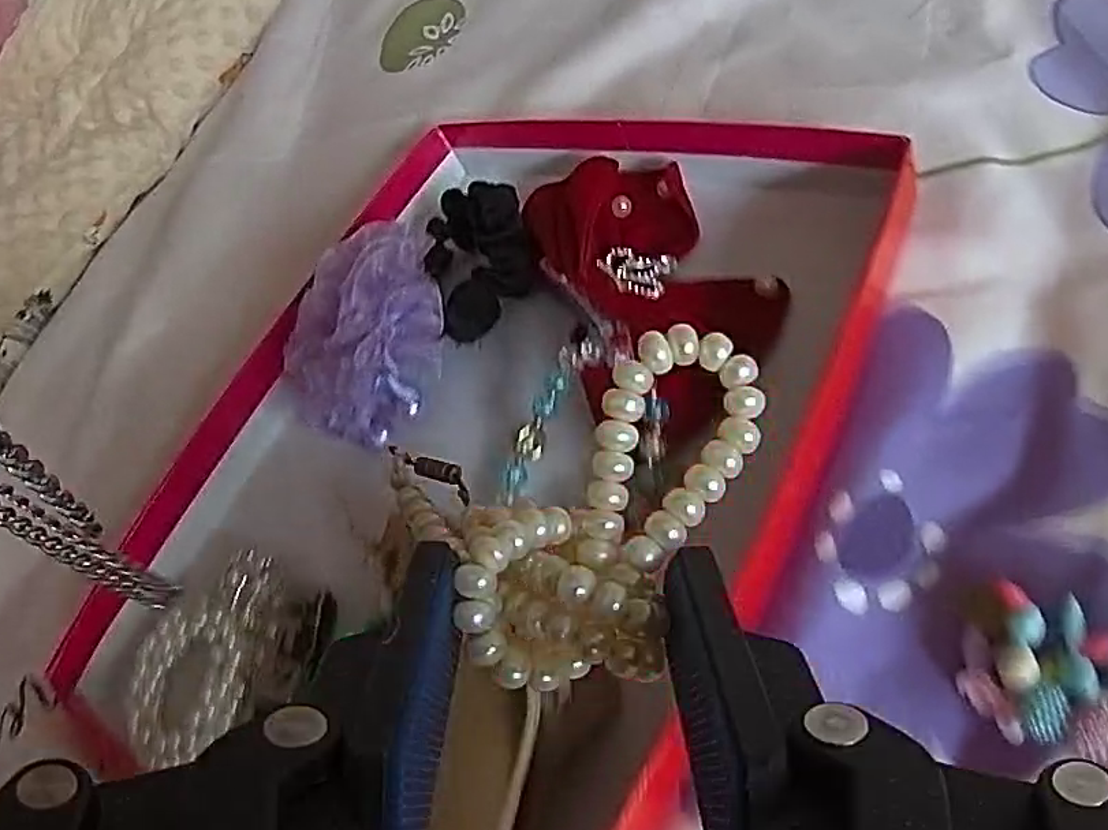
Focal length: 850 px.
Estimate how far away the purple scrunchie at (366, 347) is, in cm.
28.2
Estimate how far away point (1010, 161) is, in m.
0.263
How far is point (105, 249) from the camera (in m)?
0.474
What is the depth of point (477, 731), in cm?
17.9
